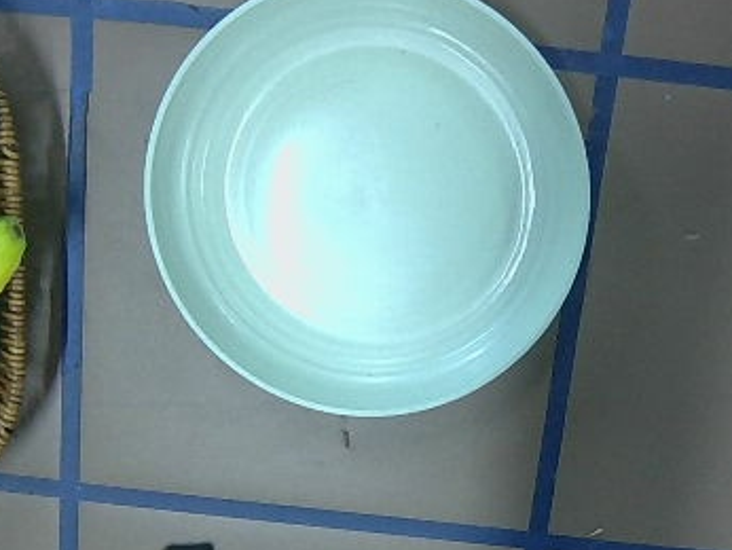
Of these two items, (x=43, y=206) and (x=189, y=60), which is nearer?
(x=189, y=60)

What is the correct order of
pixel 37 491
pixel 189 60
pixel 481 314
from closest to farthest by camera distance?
pixel 189 60 → pixel 481 314 → pixel 37 491

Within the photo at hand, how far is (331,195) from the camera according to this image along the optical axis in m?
0.46

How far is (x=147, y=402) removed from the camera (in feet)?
1.62

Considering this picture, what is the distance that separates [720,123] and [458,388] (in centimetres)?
17.0

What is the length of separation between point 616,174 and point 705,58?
0.211 ft

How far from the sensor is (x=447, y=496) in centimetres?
49.1

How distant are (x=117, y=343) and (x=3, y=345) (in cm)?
5.3

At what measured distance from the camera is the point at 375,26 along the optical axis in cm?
44.0

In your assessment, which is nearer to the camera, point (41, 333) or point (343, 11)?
point (343, 11)

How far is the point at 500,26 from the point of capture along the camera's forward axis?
42.3 cm

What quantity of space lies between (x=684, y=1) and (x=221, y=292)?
247 mm

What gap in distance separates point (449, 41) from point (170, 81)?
12.9cm

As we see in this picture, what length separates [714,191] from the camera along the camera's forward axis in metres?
0.45

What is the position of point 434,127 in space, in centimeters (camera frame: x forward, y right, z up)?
(45.1, 3.1, 6.7)

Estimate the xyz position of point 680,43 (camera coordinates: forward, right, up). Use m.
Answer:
(0.439, 0.141, 0.104)

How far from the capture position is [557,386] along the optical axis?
1.560 feet

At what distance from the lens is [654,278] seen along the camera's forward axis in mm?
461

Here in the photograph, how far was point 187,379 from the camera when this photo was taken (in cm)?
49.1

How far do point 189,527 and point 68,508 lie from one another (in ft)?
0.20

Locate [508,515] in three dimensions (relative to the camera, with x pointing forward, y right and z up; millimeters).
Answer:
(491, 72, -121)

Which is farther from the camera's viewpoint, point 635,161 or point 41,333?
point 41,333

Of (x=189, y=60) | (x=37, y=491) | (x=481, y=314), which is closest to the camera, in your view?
(x=189, y=60)
